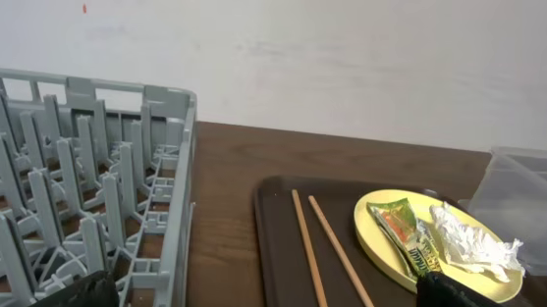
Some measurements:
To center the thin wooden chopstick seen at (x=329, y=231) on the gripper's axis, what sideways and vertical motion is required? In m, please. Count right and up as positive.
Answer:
(0.074, -0.148)
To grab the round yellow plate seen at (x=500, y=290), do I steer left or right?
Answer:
right
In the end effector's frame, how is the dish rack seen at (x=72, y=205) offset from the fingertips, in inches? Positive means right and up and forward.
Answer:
(-7.6, -3.6, 7.9)
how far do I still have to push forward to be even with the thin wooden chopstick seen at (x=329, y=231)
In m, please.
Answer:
0.235
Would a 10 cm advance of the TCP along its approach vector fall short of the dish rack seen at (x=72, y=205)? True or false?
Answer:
True
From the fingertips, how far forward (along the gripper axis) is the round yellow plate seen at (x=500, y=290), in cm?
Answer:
17.1
